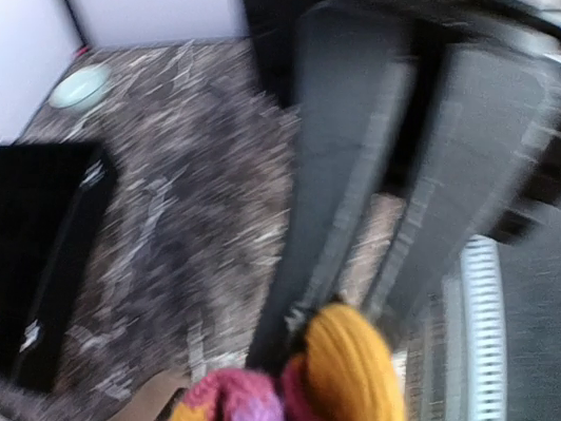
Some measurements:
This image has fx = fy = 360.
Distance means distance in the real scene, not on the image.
Straight-line distance, the spot at column 438, row 351 to the spot at column 274, row 80: 374 millimeters.
The spot at column 438, row 351 is at a depth of 365 millimeters.
The camera sees the spot at column 552, row 284 at a depth of 392 millimeters.
The range from the camera to the spot at column 491, row 19 is 61 millimeters.
The range from the camera to the spot at column 240, row 180 is 504 millimeters.
The depth of the spot at column 85, row 319 is 397 millimeters.
The camera's distance to the spot at column 196, row 145 comes out to 546 millimeters.
